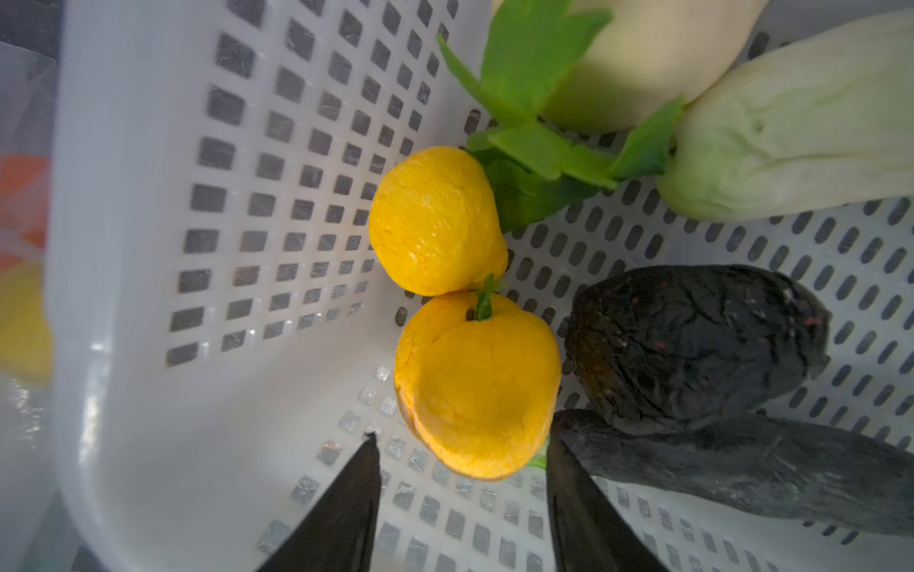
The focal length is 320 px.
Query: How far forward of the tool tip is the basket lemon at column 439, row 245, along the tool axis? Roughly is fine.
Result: ~4 cm
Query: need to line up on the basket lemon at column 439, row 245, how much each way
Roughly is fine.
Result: 1 cm left, then 5 cm up
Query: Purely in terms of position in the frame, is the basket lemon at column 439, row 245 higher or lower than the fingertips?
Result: higher
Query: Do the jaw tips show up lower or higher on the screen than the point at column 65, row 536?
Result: higher
